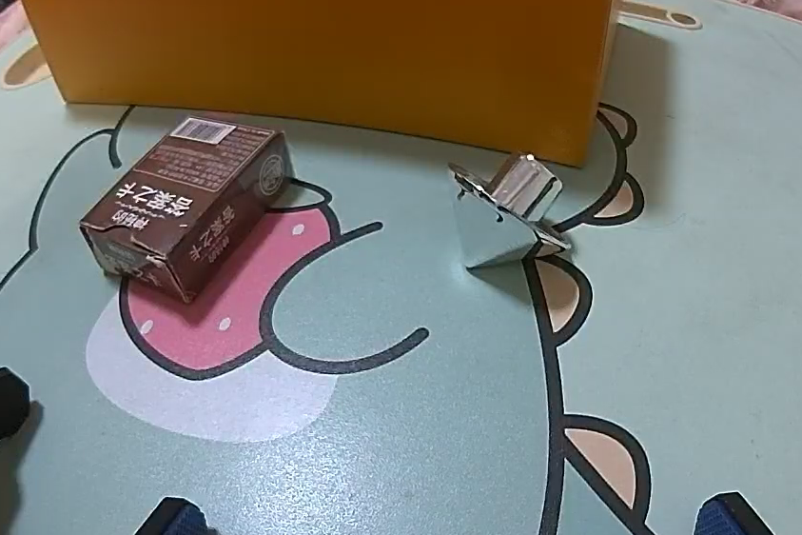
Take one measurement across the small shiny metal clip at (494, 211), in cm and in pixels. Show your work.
Real span ≈ 2.4 cm
Opposite edges: (456, 218), (552, 202)
Span in the image = sqrt((552 - 456)^2 + (218 - 202)^2) = 97 px
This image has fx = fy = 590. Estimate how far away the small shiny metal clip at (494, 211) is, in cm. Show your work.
Distance = focal length * real span / span in the image = 590 * 2.4 / 97 = 14.6 cm
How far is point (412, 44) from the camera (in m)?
0.154
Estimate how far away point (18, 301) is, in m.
0.151
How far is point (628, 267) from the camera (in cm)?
15.4
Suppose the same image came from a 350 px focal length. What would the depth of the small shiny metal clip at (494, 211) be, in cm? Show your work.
Distance = focal length * real span / span in the image = 350 * 2.4 / 97 = 8.7 cm
